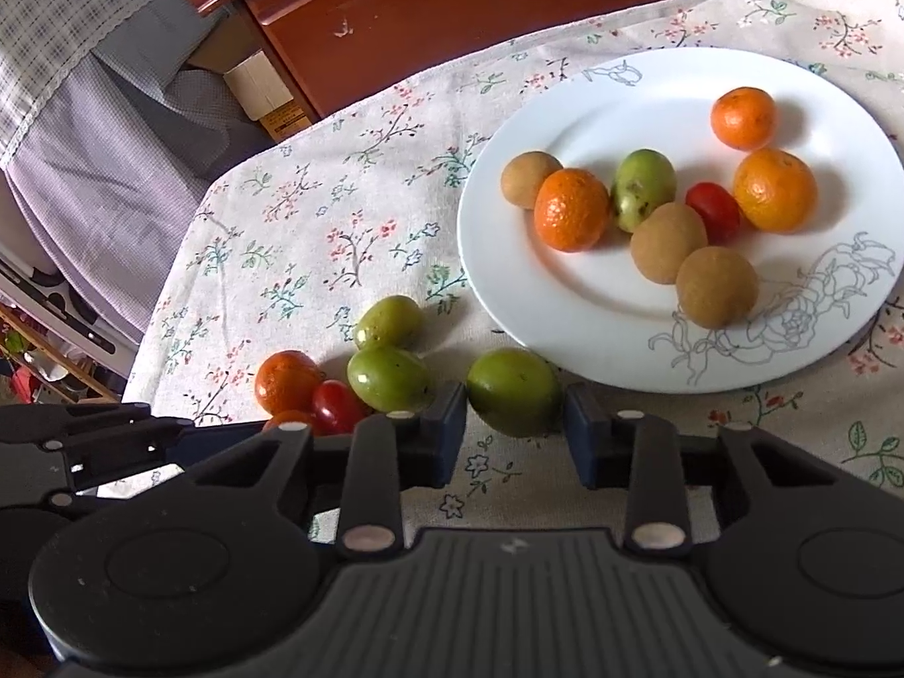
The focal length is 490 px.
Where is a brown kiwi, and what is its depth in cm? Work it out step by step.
Location: (660, 243)
Edges: (640, 272), (693, 209)
Apparent size = sqrt((693 - 640)^2 + (272 - 209)^2) = 82 px
Actual size: about 3.0 cm
Depth = focal length * actual size / apparent size = 490 * 3.0 / 82 = 17.9 cm
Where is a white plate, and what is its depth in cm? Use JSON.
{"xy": [583, 312], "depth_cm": 18.1}
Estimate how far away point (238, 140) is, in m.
0.51
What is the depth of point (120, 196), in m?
0.44
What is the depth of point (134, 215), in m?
0.47
